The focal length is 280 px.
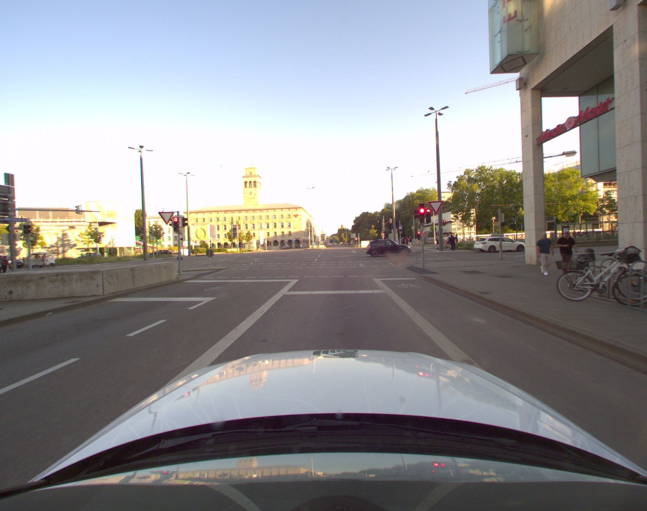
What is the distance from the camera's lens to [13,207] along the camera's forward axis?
21155 millimetres

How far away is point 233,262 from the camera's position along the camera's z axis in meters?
24.8

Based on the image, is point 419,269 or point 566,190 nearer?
point 419,269

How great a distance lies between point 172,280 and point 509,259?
67.0ft

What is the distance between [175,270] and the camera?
1242 cm

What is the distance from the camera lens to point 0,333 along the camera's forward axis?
537 centimetres

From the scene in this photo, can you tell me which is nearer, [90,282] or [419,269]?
[90,282]

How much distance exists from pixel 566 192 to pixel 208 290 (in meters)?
86.0

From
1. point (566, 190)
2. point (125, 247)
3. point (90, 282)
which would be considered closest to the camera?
point (90, 282)

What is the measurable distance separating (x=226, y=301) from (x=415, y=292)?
559cm

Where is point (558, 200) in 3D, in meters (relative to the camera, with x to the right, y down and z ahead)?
(59.90, -13.90, 68.45)

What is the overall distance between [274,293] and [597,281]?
844 centimetres

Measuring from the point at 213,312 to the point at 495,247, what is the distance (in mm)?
26313

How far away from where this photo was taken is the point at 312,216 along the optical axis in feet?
213

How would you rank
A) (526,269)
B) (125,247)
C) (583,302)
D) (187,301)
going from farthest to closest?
1. (125,247)
2. (526,269)
3. (187,301)
4. (583,302)

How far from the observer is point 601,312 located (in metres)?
5.37

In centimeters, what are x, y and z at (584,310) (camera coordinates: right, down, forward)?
(529, 110, 550)

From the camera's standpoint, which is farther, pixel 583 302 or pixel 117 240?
pixel 117 240

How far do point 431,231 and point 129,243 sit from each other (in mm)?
80495

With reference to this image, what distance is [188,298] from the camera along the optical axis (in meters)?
8.52

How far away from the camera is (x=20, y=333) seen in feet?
17.7

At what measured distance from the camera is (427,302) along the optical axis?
23.5 feet

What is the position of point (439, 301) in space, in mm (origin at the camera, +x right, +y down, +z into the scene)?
(3014, 1174, 7151)
